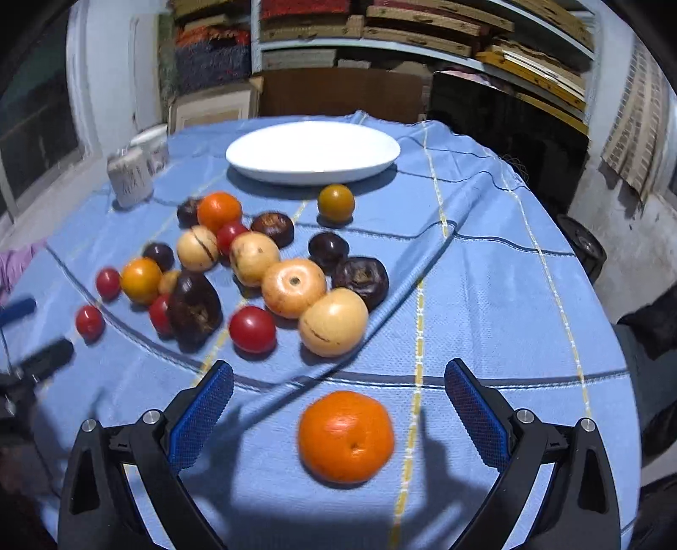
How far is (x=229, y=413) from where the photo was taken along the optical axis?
0.13 metres

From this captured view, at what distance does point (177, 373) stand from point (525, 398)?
243 mm

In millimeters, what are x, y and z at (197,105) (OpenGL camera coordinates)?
(-827, 1061, -1057)

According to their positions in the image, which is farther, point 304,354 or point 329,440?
point 304,354

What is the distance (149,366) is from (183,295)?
6.6 centimetres

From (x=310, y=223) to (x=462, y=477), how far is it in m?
0.25

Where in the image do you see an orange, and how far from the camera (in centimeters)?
(346, 437), 9.6 centimeters

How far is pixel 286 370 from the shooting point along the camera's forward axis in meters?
0.15

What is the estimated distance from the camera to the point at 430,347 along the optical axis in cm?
16.8

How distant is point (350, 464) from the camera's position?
9.2cm

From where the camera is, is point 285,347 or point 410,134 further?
point 410,134

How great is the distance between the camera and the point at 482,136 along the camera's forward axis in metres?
0.98

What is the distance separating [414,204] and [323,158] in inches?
6.54

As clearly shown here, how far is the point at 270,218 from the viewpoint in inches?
8.79

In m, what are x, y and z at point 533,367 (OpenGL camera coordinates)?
(0.149, -0.061, -0.154)

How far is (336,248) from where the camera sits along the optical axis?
201 mm

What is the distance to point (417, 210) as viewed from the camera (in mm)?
282
